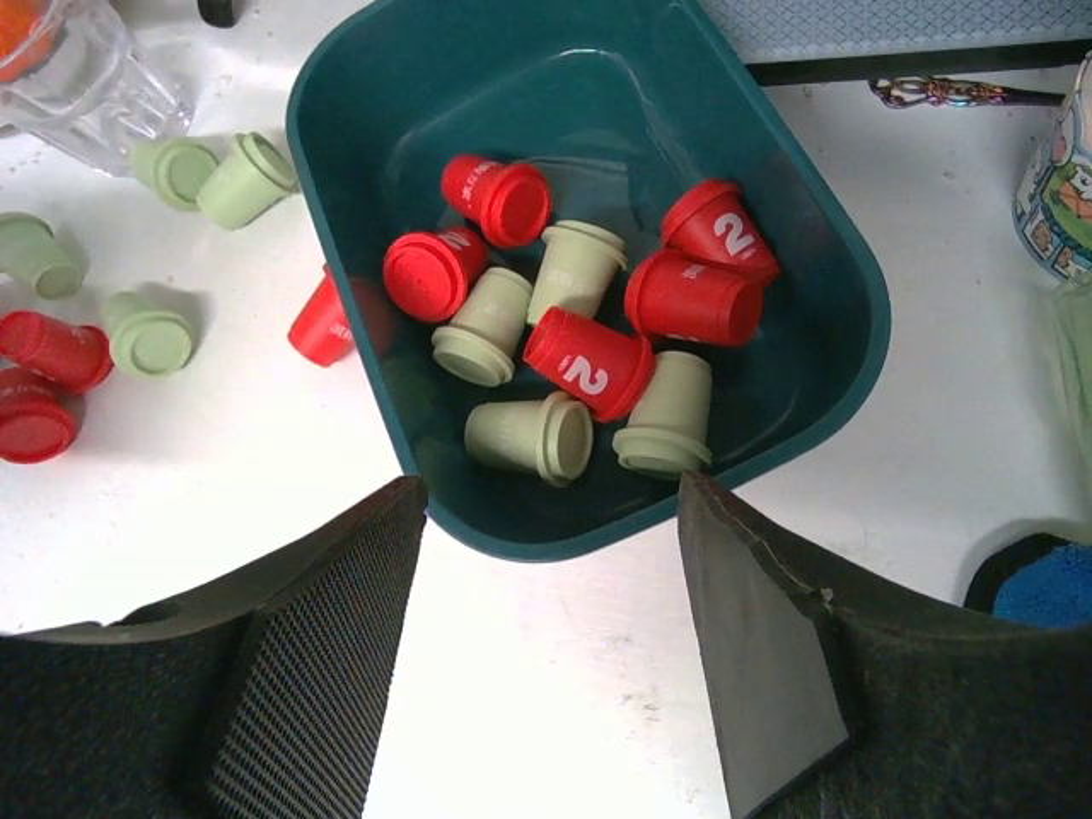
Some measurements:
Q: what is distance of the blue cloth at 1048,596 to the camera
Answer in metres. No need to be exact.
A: 0.22 m
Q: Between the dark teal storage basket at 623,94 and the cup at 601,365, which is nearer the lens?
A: the cup
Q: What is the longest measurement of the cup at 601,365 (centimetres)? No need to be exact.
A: 4 cm
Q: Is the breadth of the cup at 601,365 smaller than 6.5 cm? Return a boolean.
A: true
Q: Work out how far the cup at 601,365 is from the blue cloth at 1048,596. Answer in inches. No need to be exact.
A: 7 in
